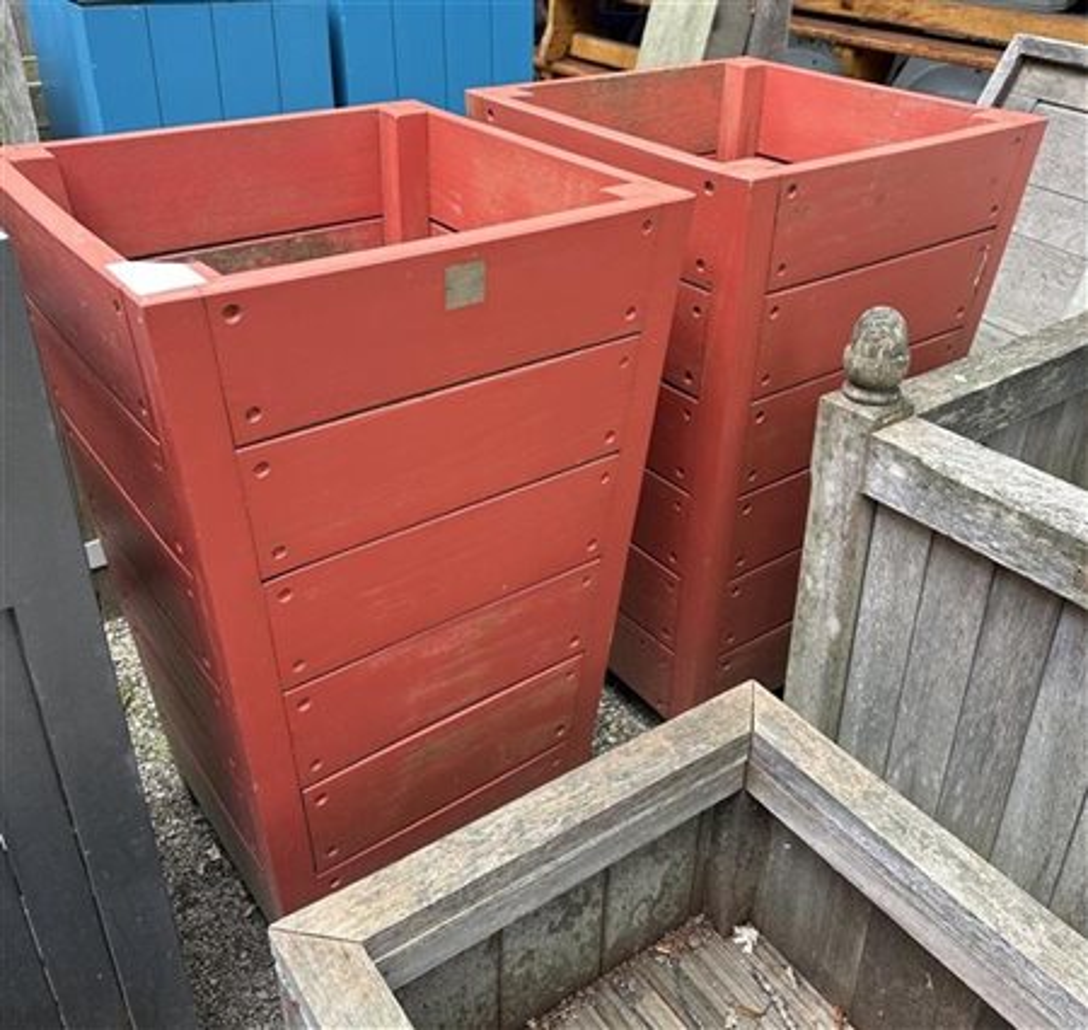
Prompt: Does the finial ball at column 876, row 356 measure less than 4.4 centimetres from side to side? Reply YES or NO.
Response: NO.

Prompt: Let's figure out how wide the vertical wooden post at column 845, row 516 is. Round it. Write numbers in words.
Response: Seven centimetres.

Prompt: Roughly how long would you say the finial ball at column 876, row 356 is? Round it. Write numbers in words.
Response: Eleven centimetres.

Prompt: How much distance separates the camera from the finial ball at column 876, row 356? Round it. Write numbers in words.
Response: Two hundred centimetres.

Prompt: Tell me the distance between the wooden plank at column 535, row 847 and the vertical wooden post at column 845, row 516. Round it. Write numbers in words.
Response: Fifty-six centimetres.

